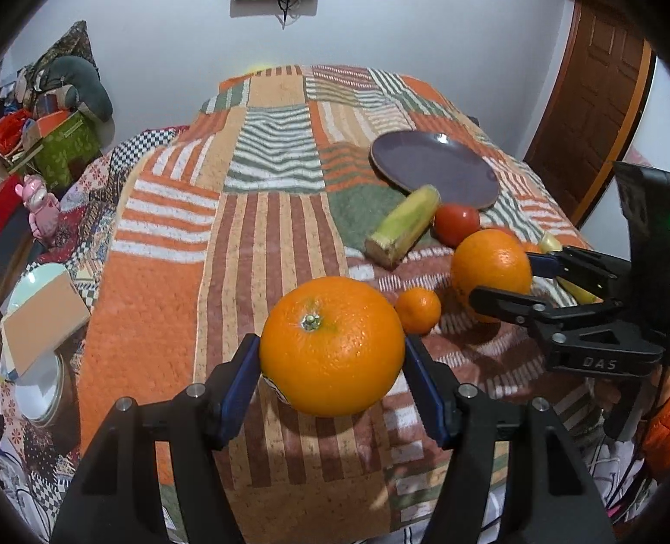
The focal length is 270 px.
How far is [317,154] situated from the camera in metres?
0.350

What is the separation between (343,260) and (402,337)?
12.4 cm

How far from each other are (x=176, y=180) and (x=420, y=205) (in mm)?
258

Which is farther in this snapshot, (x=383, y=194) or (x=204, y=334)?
(x=383, y=194)

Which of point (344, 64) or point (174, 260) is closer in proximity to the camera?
point (174, 260)

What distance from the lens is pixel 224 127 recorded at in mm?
367

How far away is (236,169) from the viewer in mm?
293

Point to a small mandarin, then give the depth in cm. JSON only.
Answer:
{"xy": [417, 310], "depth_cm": 17.6}

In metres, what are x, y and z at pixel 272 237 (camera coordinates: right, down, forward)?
(-0.056, -0.032, 0.233)

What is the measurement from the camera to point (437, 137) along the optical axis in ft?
1.235

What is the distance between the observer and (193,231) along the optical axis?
0.763ft

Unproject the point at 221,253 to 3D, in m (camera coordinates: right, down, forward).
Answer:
(-0.099, -0.016, 0.218)

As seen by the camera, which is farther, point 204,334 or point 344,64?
point 344,64

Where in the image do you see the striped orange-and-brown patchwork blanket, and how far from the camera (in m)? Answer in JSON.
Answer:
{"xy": [159, 294], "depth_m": 0.183}

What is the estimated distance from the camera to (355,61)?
1082mm

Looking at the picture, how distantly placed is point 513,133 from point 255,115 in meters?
2.213

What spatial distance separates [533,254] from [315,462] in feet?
0.707

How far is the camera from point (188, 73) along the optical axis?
0.892m

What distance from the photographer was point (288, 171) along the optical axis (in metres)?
0.323
